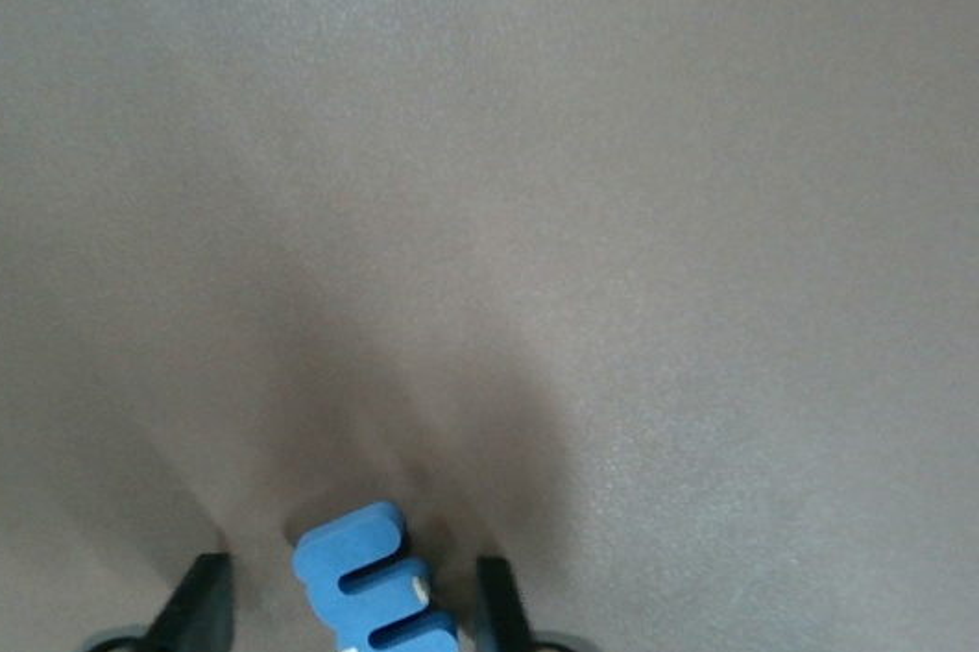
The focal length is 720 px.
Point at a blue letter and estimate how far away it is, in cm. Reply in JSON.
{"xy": [377, 599], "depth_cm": 14.8}
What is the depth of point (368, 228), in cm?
14.0
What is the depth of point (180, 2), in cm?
13.6
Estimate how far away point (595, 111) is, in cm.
13.4
